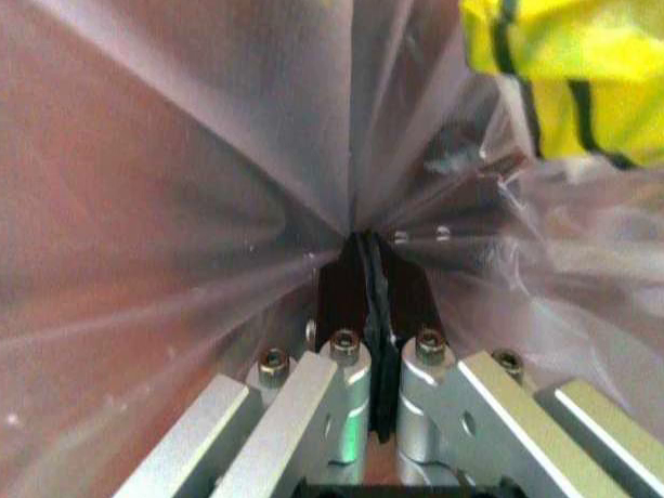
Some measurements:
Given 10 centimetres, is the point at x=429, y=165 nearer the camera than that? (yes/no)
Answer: No.
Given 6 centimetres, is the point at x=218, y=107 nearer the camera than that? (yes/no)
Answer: No.
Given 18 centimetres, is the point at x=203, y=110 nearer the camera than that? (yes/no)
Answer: Yes.
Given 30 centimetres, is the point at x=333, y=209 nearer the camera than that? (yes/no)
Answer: Yes.
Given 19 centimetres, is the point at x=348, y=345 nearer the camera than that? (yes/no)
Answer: Yes.
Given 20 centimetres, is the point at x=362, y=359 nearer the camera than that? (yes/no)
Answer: Yes.
